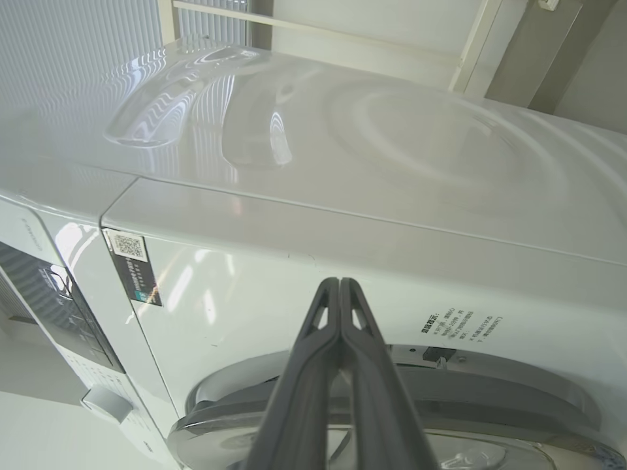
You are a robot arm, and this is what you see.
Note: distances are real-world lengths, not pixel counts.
How far is pixel (x=437, y=27) located from pixel (x=538, y=243)? Tell me briefly.
=> Close to 0.728 meters.
How far does pixel (x=590, y=92) lie from the point of view of this shot? Tell me briefly.
=> Roughly 0.704 meters.
closest to cam between pixel (x=418, y=201) and pixel (x=437, y=27)? Answer in a sentence.
=> Pixel (x=418, y=201) is closest.
What depth does the camera see pixel (x=538, y=243) at? Tell me briefly.
=> Close to 0.246 meters.
Now find how far pixel (x=589, y=288) is from pixel (x=384, y=19). Answer in a sentence.
=> It comes to 0.781 meters.
Of pixel (x=589, y=288) and pixel (x=384, y=19), which lies nearer to the camera? Answer in a sentence.
=> I'd say pixel (x=589, y=288).
